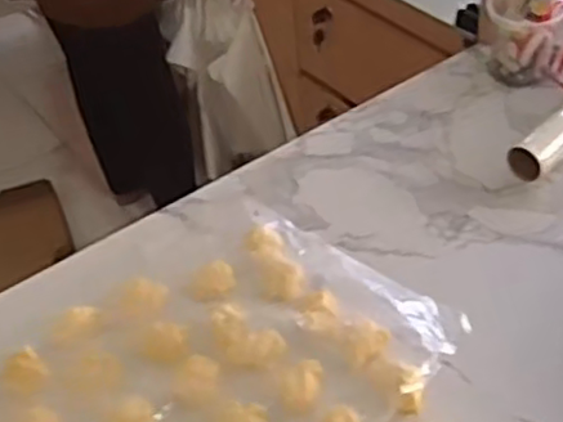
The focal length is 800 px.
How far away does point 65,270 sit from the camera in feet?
2.52

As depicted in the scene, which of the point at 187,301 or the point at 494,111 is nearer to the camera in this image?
the point at 187,301

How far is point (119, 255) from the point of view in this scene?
771 mm

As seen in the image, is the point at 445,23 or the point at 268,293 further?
the point at 445,23

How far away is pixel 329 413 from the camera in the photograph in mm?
610

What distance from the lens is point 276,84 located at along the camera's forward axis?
148.8 cm

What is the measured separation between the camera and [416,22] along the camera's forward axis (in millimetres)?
1082

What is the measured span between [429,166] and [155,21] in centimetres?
93.5

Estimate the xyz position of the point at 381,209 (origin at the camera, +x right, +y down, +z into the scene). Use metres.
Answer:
(0.099, -0.002, 0.788)

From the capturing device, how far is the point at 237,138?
1578 mm

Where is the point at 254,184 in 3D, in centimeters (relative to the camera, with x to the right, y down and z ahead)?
(-2.7, -2.8, 83.5)

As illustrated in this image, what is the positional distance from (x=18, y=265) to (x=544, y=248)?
144.2 cm

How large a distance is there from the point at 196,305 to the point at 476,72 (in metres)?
0.47

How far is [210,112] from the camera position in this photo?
160.6 cm

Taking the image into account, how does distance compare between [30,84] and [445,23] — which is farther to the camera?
[30,84]

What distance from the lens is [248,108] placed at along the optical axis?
1464 millimetres

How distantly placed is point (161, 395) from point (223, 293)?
109mm

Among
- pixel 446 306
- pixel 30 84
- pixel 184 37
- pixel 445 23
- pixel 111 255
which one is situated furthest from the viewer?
pixel 30 84

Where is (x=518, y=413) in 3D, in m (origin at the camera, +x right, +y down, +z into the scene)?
(0.181, 0.154, 0.613)

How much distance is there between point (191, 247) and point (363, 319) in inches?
7.22

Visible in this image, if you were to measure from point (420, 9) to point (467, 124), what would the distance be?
0.26m

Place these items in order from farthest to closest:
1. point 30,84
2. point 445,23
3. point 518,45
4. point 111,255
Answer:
point 30,84, point 445,23, point 518,45, point 111,255

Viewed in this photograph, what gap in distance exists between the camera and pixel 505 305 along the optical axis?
0.69 metres
